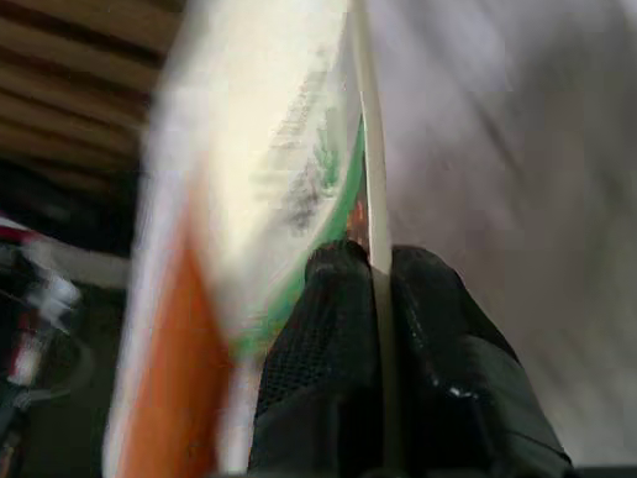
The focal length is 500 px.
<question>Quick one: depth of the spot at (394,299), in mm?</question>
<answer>78 millimetres</answer>
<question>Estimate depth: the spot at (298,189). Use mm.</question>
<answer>163 millimetres</answer>
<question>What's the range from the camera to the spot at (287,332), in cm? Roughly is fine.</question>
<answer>7 centimetres</answer>
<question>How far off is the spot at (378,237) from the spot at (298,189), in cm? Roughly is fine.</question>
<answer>8 centimetres</answer>
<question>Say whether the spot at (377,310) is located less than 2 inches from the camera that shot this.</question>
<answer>no</answer>
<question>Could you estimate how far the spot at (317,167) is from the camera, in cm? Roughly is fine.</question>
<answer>15 centimetres</answer>
